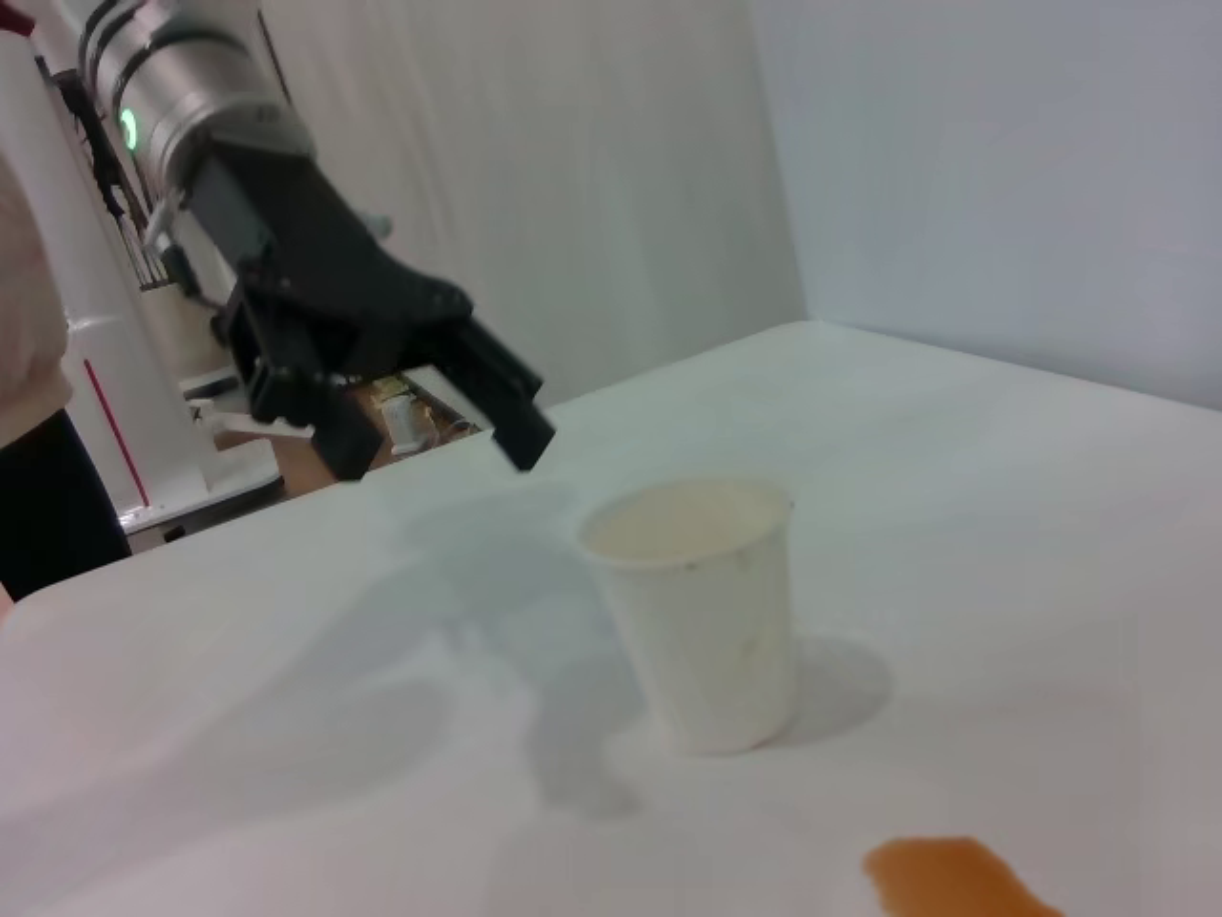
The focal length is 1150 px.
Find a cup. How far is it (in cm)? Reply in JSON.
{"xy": [697, 602], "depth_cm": 37.4}
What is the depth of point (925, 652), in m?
0.442
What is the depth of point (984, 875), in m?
0.330
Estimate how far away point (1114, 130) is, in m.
0.583
